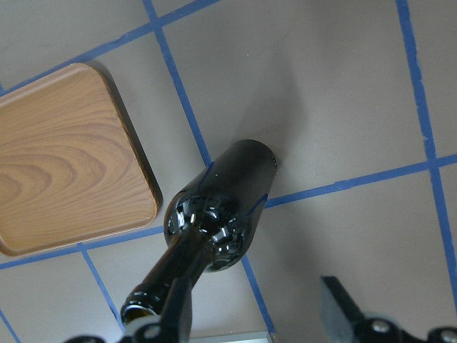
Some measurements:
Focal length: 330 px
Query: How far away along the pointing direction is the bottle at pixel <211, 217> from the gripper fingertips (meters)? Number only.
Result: 0.072
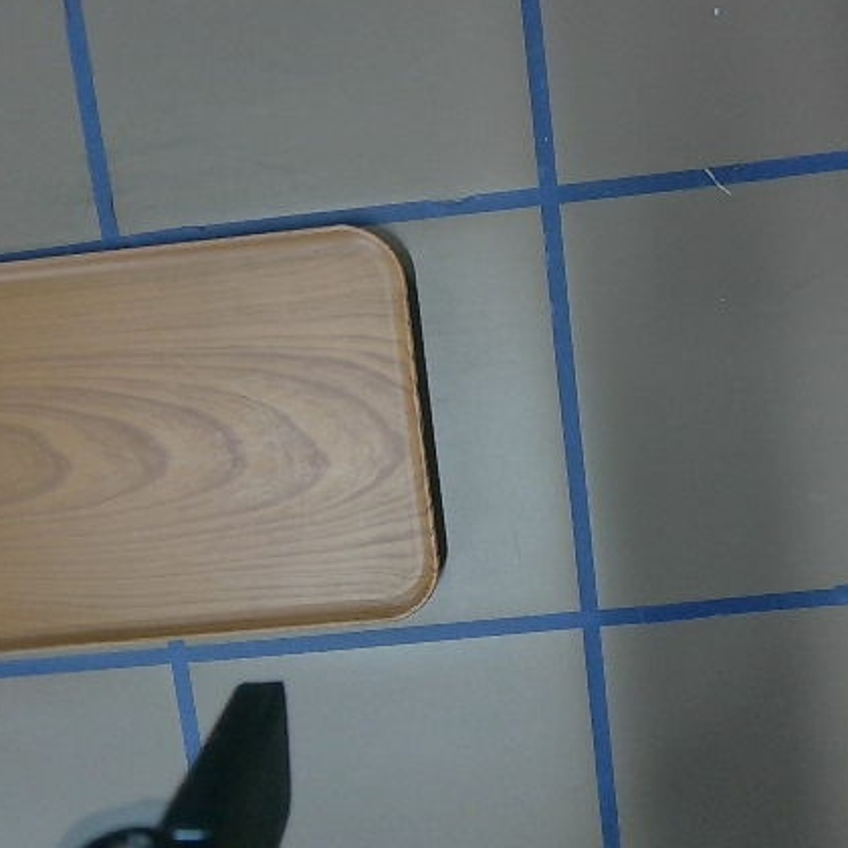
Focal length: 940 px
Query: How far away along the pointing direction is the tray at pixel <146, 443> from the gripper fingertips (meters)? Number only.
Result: 0.369
